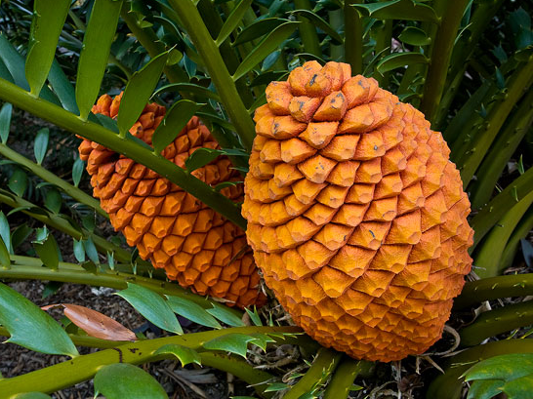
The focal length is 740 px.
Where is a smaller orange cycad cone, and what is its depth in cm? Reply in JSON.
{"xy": [174, 211], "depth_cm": 103.8}
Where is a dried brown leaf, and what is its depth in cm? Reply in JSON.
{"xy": [95, 323], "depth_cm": 84.2}
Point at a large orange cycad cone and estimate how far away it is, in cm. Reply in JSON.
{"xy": [356, 214], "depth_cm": 80.8}
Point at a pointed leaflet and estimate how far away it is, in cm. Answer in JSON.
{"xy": [49, 22], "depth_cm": 77.5}
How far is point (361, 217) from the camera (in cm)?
80.9
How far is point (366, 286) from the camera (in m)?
0.838
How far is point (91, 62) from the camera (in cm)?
81.7
